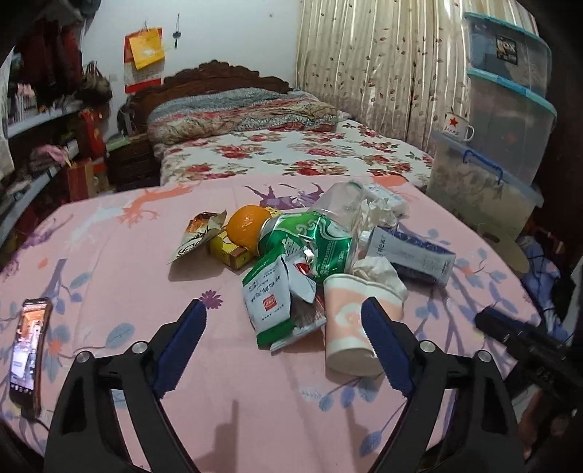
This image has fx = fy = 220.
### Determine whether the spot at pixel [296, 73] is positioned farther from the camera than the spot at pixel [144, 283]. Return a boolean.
true

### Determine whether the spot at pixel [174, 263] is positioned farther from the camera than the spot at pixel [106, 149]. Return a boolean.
false

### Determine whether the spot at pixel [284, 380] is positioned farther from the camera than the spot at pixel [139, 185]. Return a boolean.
false

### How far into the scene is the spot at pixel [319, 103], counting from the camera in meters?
1.50 m

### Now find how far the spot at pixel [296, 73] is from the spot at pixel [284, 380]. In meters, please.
2.79 m

